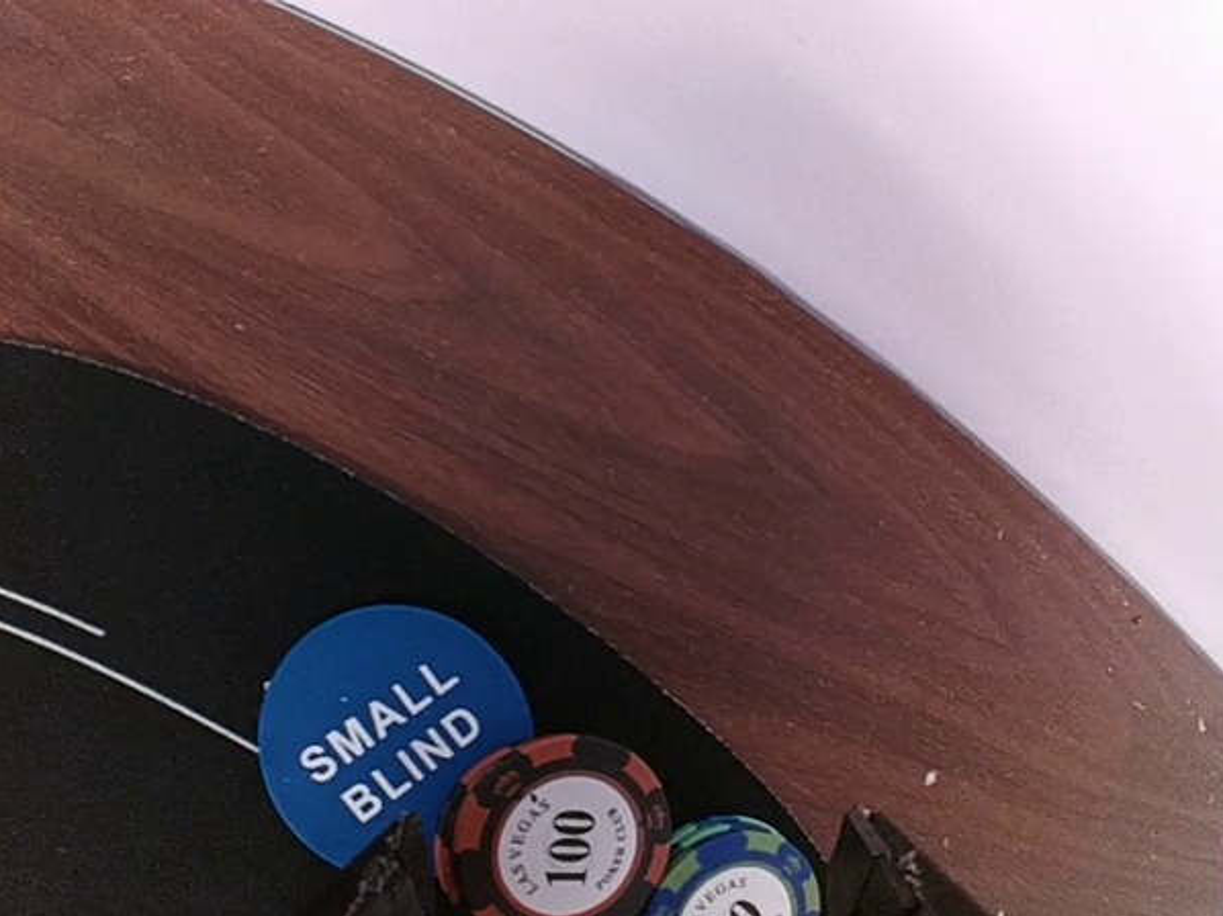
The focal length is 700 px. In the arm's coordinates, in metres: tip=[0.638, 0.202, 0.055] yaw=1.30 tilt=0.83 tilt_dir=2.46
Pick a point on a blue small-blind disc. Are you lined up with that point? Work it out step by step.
Blue small-blind disc: at (393, 728)
Where the gripper would land if lowered vertically: (599, 839)
Offset right in the picture: about -0.033 m
Offset up in the picture: about 0.019 m
Picture right, in the arm's axes = (cos(yaw), sin(yaw)) = (cos(1.30), sin(1.30)) = (0.267, 0.964)
Picture up, in the arm's axes = (-sin(yaw), cos(yaw)) = (-0.964, 0.267)
Move = offset right * picture right + offset up * picture up = -0.033 * (0.267, 0.964) + 0.019 * (-0.964, 0.267) = (-0.027, -0.027) m
New position = tip + move = (0.638, 0.202) + (-0.027, -0.027) = (0.611, 0.175) m
Distance to move = sqrt((-0.027)^2 + (-0.027)^2) = 0.038 m
Lined up (within 0.02 m)? 0.038 >= 0.02, so no
